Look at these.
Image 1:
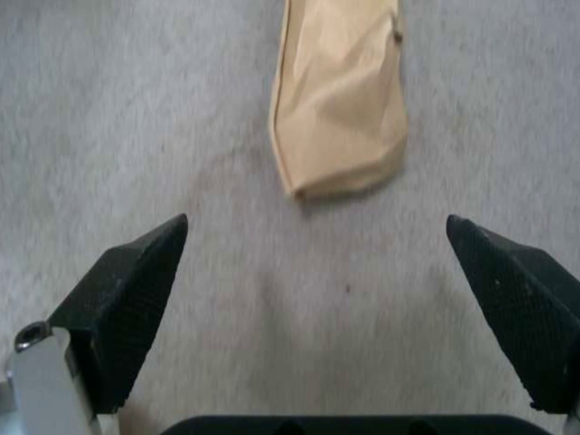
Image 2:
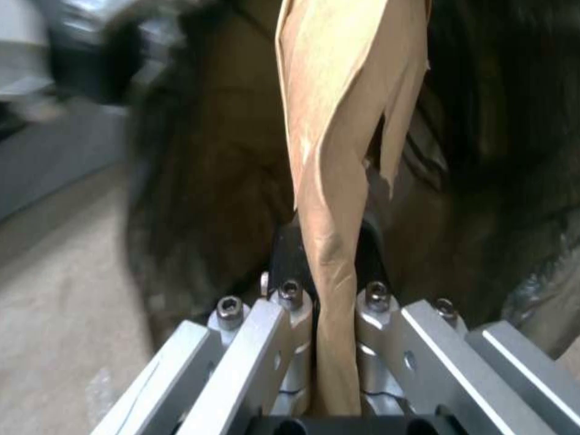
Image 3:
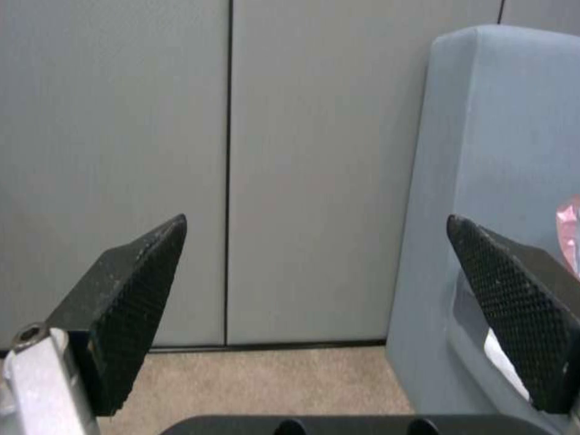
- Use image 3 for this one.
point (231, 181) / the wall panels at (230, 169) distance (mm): 20
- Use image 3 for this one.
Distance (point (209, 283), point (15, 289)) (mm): 384
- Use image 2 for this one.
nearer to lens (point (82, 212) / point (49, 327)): point (49, 327)
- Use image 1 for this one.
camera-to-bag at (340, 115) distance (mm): 159
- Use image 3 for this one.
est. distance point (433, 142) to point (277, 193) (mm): 337
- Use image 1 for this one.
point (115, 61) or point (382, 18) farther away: point (115, 61)
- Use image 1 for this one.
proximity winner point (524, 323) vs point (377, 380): point (524, 323)
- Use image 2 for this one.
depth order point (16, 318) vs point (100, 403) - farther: point (16, 318)
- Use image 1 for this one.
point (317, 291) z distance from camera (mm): 172
